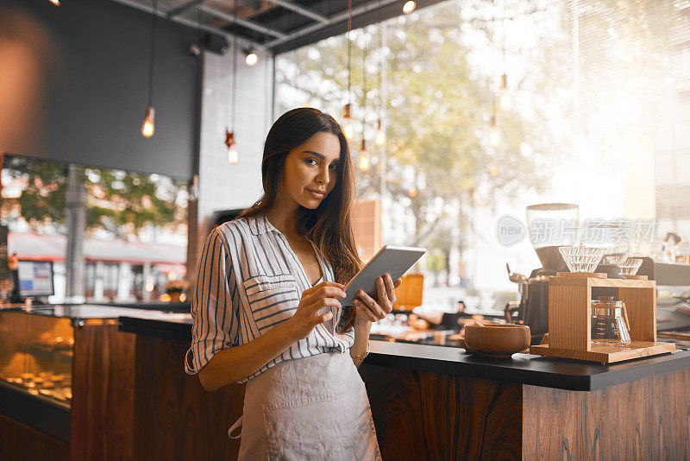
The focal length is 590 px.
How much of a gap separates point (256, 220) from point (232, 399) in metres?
0.94

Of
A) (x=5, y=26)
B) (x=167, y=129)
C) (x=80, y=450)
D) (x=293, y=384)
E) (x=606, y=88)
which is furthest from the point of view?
(x=167, y=129)

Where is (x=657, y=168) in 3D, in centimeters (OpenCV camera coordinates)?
(200, -39, 380)

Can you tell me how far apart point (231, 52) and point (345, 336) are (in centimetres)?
587

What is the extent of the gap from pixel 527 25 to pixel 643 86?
7.34 ft

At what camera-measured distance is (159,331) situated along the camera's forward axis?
2.54 metres

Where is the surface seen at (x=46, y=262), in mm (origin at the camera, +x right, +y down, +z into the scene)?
(-2368, 256, 4707)

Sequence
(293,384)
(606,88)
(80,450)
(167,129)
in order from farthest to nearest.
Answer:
(167,129)
(606,88)
(80,450)
(293,384)

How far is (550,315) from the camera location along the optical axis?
166 cm

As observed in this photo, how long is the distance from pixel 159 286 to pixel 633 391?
5189 mm

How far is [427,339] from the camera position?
10.4 ft

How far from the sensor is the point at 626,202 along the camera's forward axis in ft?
13.4

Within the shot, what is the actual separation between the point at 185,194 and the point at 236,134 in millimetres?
897

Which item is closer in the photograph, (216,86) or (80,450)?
(80,450)

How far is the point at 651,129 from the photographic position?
387 cm

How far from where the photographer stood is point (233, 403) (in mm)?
2215

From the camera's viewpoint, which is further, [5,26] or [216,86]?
[216,86]

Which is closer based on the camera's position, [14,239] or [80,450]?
[80,450]

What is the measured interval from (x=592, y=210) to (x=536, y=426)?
11.1ft

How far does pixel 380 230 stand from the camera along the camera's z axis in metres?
5.84

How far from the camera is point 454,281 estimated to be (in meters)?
6.57

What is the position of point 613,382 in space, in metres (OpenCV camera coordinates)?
(0.65, 0.37, 1.45)

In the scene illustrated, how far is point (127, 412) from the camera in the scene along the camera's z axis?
3449mm
